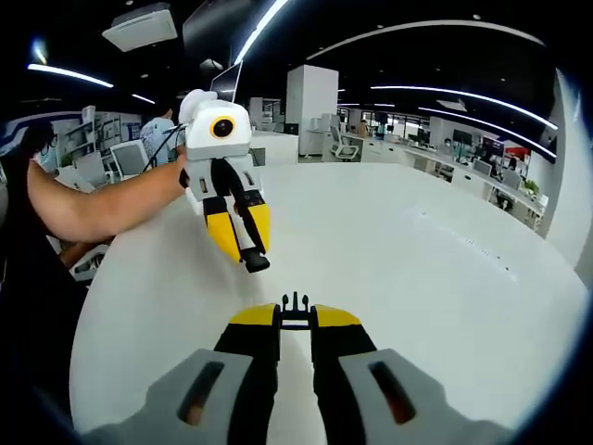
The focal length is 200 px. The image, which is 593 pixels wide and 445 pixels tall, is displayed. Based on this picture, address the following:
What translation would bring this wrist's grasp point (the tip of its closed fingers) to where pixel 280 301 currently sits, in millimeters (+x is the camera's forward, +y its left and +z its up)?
(46, 26, -21)

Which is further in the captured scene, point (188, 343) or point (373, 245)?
point (373, 245)

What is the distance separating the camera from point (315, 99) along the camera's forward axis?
13.543ft

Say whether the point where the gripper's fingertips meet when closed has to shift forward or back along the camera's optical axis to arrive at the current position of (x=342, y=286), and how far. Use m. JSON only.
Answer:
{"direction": "forward", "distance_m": 0.064}

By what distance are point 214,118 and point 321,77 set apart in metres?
5.148

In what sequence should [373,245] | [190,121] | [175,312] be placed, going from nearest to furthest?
[175,312], [190,121], [373,245]

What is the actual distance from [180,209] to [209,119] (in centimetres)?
24.0

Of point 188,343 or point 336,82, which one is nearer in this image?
point 188,343

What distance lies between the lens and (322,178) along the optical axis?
54.5 cm

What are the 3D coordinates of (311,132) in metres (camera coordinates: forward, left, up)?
(4.363, -0.398, 2.151)

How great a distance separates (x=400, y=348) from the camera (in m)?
0.122

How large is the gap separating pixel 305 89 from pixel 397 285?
4.970 m

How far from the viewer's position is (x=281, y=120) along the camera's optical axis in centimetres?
532.5

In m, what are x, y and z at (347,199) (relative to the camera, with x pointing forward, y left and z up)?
(0.407, -0.113, 0.046)

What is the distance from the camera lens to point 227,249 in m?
0.163

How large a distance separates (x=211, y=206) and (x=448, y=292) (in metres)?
0.283

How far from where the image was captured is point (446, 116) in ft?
12.404

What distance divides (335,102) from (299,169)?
15.680 ft

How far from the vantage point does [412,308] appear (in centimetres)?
15.9

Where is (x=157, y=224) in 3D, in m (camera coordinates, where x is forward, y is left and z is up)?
(0.289, 0.248, -0.007)

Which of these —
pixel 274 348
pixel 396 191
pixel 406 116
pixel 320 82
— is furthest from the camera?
pixel 406 116

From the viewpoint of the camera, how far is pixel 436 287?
0.178m

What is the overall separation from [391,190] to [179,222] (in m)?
0.509

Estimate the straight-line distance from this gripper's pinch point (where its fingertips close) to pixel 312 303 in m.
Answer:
0.051

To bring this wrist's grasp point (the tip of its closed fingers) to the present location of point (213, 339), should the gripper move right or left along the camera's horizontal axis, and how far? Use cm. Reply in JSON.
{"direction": "left", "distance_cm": 7.9}

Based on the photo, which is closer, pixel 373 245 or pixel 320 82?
pixel 373 245

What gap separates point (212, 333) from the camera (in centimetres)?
13.6
